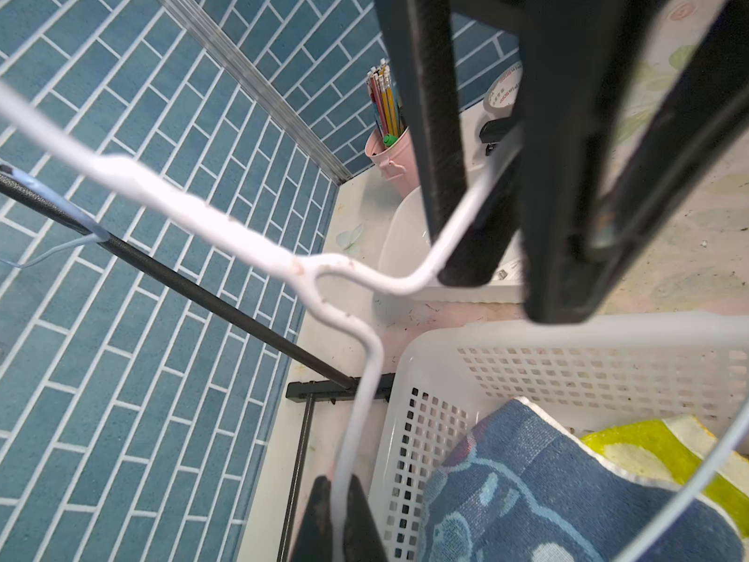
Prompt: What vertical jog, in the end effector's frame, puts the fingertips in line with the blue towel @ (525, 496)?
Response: 13.0 centimetres down

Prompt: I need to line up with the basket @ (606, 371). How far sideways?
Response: 18.5 centimetres to the right

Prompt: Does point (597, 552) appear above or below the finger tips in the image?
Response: below

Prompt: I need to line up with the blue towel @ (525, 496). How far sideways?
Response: 13.6 centimetres to the right

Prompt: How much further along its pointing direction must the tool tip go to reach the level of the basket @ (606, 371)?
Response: about 10.9 centimetres

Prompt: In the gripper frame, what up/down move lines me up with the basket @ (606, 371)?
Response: 4.9 centimetres down

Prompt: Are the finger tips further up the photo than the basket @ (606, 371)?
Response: no

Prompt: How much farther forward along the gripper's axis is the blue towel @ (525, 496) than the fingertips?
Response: about 7.9 centimetres

